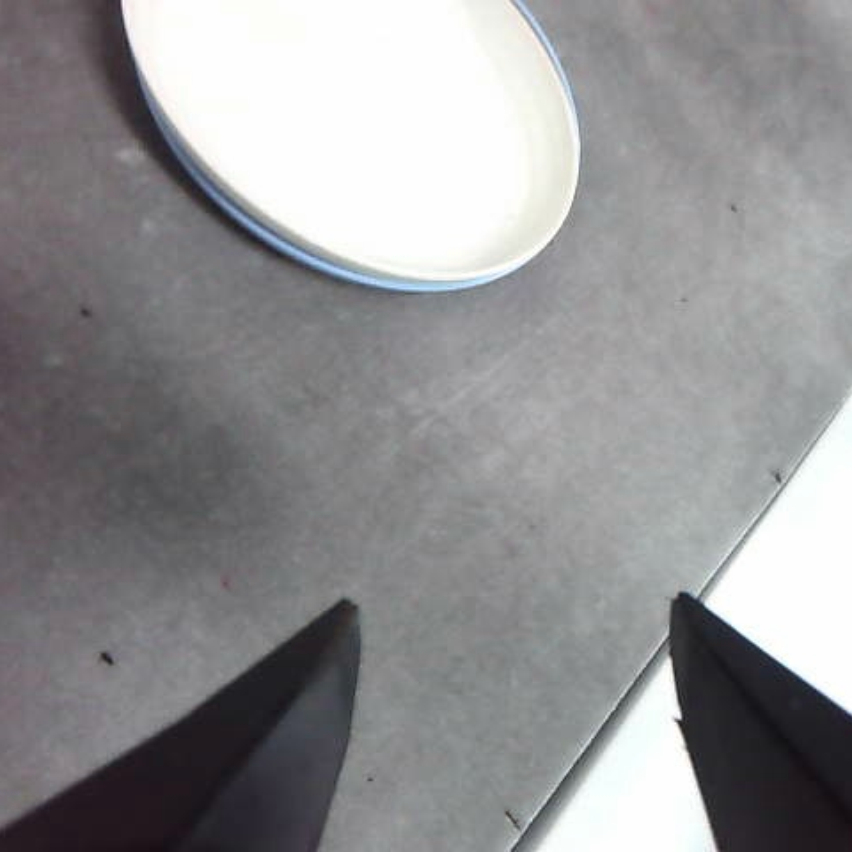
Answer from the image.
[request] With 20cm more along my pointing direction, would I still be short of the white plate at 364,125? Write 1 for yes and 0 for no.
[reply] 1
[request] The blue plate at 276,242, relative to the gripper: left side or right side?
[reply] left
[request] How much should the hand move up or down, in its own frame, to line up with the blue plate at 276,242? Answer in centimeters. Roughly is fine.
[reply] 3 up
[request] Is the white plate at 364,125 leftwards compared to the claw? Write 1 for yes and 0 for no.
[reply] 1
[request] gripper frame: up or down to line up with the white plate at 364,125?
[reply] up
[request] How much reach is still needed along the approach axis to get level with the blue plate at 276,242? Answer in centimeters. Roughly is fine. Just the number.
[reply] 22
